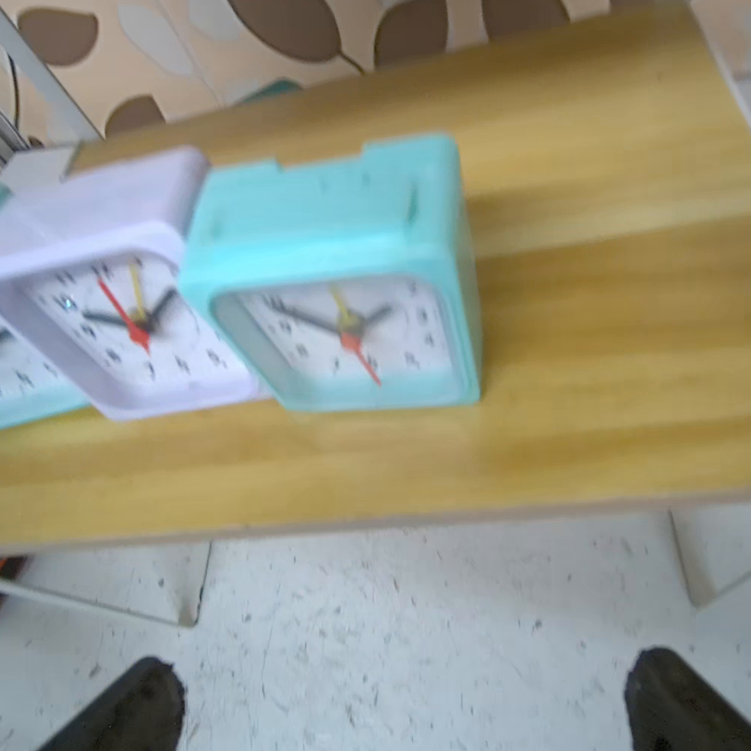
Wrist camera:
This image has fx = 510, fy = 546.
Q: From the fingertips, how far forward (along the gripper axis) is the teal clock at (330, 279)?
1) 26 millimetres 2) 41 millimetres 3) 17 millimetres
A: 2
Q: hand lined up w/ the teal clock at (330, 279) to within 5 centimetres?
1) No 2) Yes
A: 1
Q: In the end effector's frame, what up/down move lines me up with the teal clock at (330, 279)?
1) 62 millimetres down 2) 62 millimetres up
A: 2
